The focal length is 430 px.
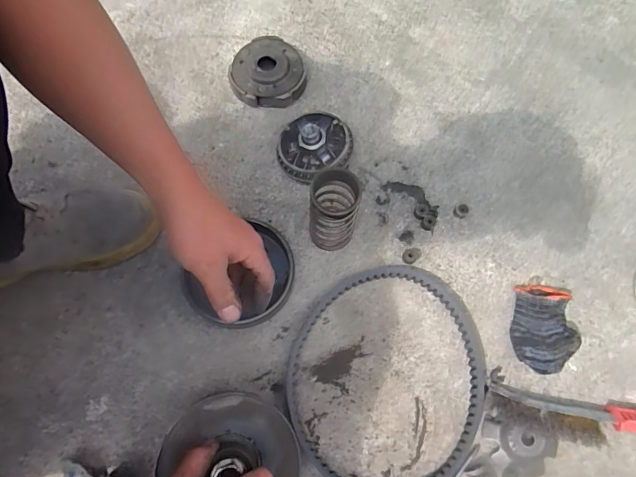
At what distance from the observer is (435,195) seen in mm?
592

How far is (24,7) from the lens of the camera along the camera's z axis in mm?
296

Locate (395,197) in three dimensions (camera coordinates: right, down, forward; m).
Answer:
(0.106, -0.057, 0.593)

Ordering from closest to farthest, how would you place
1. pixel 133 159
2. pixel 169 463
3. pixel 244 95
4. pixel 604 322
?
1. pixel 133 159
2. pixel 169 463
3. pixel 604 322
4. pixel 244 95

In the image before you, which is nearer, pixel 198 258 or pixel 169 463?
pixel 198 258

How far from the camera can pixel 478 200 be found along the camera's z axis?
594mm

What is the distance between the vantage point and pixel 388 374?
20.24 inches

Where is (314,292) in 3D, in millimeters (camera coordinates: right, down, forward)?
(-5, 68, 546)

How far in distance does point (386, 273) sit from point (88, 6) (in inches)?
15.87

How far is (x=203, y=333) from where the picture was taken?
1.718 feet

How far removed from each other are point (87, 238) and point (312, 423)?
33.8cm

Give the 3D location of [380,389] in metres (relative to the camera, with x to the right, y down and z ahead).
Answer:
(0.074, 0.177, 0.508)

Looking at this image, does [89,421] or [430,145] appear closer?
[89,421]

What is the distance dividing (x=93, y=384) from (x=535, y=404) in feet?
1.646

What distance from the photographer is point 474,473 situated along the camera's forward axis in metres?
0.463

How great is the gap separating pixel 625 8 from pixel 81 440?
3.300 ft

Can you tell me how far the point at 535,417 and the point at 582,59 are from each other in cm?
54.7

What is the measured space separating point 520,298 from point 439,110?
11.51 inches

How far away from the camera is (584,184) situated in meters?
0.604

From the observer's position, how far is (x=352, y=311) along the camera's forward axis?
0.540m

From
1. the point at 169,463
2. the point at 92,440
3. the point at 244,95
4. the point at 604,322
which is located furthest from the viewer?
the point at 244,95

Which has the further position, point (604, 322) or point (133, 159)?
point (604, 322)

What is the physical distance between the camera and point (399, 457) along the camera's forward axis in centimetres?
48.2
